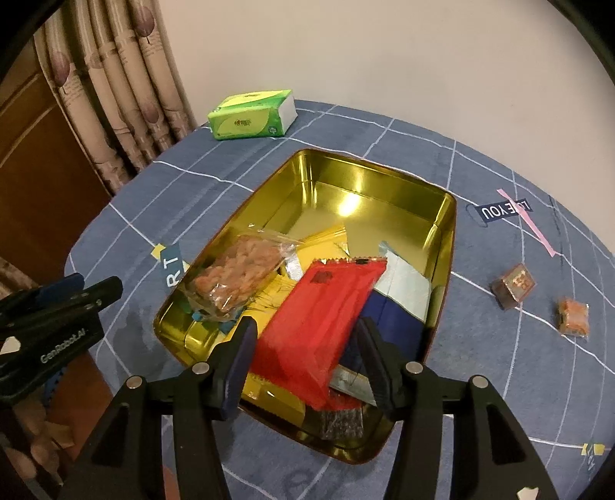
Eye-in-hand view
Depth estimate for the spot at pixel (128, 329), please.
It's 19.0cm away.
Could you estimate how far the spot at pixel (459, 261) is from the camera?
Estimated at 20.7cm.
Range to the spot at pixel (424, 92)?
The depth is 30.2cm.
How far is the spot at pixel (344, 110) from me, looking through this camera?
That's 39.8cm.
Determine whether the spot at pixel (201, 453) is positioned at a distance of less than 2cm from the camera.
no
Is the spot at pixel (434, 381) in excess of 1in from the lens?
yes
